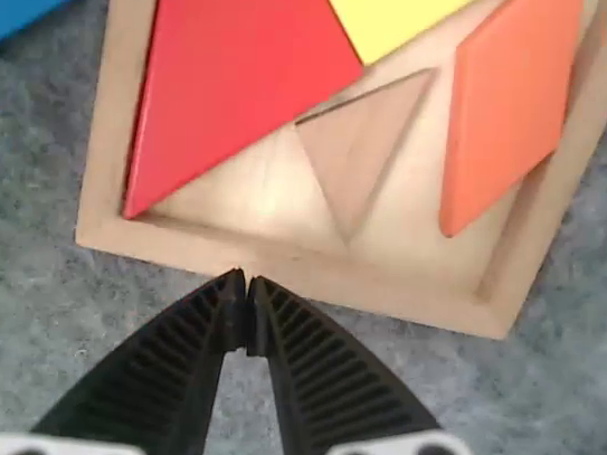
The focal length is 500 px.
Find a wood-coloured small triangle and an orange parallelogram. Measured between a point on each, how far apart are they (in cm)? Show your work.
Wood-coloured small triangle: pixel (358, 153), depth ≈ 13.5 cm
Orange parallelogram: pixel (511, 86), depth ≈ 12.7 cm
Gap across the image ≈ 4.0 cm
Depth gap = 13.5 − 12.7 = 0.8 cm
Straight-line distance = √(gap across the image² + depth gap²) = √(4.0² + 0.8²) = 4.1 cm
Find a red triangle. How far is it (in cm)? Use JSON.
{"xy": [240, 63], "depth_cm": 12.3}
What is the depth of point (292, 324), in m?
0.109
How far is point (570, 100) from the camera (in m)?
0.133
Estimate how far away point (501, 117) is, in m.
0.129
